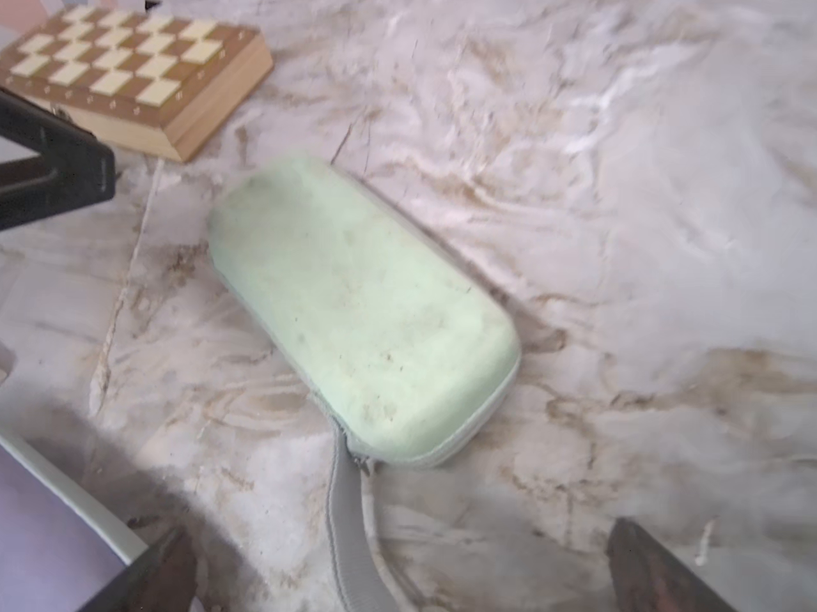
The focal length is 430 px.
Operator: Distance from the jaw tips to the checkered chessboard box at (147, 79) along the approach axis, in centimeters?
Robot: around 29.9cm
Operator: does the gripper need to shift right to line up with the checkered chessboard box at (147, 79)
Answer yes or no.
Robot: no
